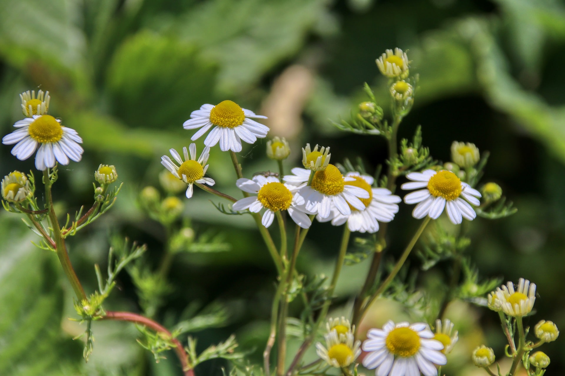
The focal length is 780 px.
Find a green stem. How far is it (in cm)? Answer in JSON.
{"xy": [61, 242], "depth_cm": 19.9}
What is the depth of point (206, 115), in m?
0.201
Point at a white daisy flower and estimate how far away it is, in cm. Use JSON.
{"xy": [327, 191], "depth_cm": 19.6}
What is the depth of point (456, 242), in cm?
24.0
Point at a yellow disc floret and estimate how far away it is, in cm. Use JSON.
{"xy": [445, 185], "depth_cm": 20.0}
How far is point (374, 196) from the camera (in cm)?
21.5
